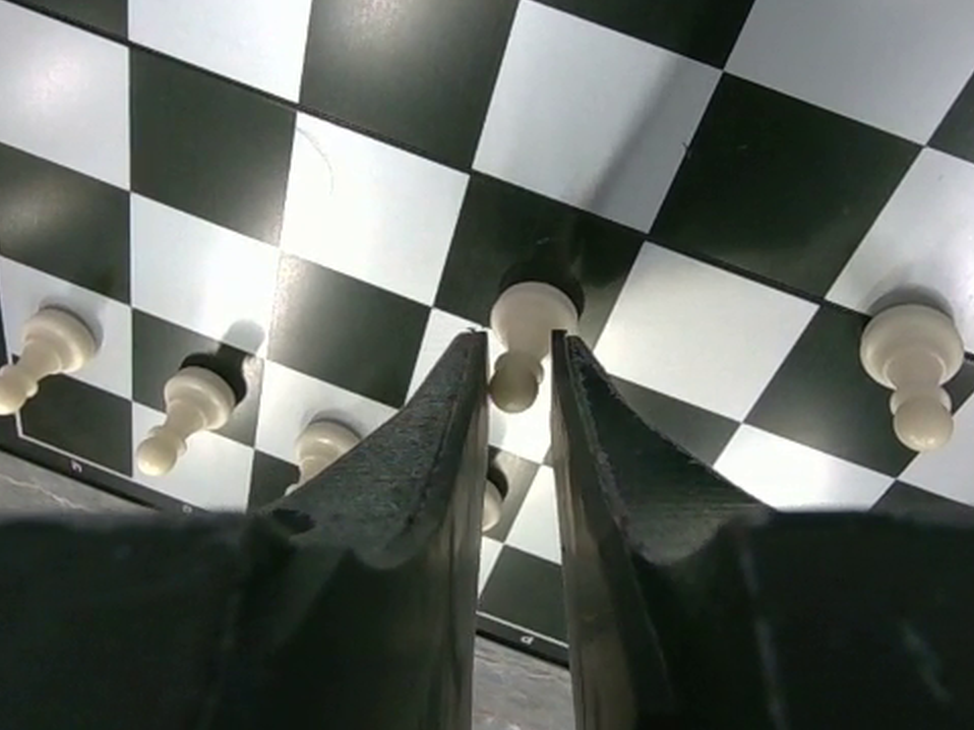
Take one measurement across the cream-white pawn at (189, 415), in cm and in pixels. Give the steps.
True span ≈ 2.3 cm
Edges: (160, 475), (211, 373)
Span in the image = sqrt((211 - 160)^2 + (475 - 373)^2) = 114 px
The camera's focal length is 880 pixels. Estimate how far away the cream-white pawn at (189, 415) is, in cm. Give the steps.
Depth = focal length * true span / span in the image = 880 * 2.3 / 114 = 17.8 cm
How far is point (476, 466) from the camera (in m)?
0.108
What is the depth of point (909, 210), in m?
0.134
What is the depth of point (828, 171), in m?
0.133
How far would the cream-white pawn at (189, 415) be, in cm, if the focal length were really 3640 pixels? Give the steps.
Depth = focal length * true span / span in the image = 3640 * 2.3 / 114 = 73.4 cm
